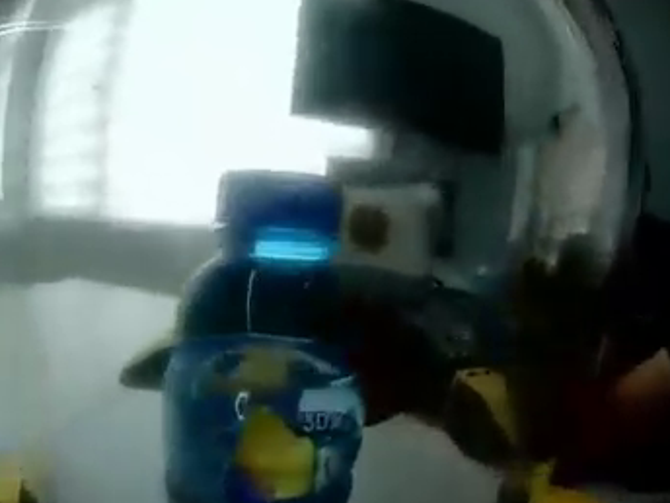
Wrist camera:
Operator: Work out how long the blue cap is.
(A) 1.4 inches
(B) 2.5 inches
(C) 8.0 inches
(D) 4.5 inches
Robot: A
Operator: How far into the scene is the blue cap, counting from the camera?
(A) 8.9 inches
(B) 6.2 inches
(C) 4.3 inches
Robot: C
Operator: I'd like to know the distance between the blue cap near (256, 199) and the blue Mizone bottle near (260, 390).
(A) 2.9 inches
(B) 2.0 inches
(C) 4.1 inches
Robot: B
